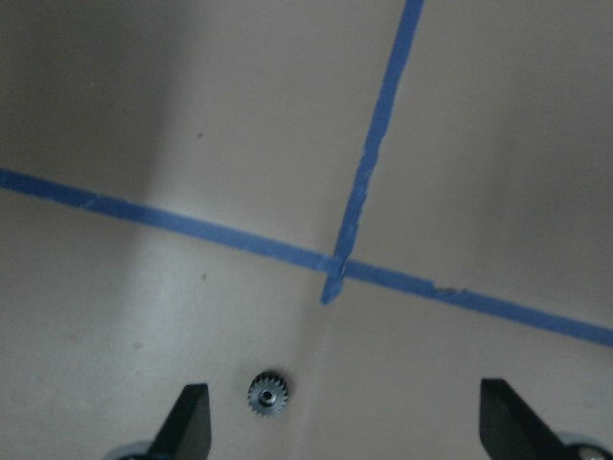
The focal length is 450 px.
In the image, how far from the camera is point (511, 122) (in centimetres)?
24.9

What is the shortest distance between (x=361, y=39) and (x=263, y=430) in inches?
8.80

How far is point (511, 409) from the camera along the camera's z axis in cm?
12.3

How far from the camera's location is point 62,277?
0.242 metres

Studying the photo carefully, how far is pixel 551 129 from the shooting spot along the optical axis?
9.86 inches

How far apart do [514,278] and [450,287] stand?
37mm

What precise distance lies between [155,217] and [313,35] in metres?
0.130

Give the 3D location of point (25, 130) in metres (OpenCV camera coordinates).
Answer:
(-0.151, -0.053, 0.237)

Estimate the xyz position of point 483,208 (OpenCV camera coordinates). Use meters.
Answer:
(0.098, -0.012, 0.251)

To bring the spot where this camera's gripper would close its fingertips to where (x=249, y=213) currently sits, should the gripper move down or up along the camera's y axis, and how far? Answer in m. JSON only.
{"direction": "up", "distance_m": 0.067}

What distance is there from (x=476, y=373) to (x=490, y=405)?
129 millimetres

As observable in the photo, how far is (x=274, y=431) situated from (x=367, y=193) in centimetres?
14.4

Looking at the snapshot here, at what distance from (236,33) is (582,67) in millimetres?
194

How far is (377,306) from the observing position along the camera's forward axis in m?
0.250

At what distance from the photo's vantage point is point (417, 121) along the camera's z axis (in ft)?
0.809

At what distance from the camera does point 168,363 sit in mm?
247

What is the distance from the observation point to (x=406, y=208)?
0.249 metres

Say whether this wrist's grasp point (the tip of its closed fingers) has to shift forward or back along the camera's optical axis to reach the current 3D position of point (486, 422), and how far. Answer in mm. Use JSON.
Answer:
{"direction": "back", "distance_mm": 20}

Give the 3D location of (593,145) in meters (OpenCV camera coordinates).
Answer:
(0.162, -0.048, 0.252)

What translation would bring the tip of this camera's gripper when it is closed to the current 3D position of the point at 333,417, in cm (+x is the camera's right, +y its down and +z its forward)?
(0.3, 4.8, 9.2)

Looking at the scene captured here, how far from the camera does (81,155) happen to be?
9.42 inches

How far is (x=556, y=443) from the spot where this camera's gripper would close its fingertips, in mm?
71
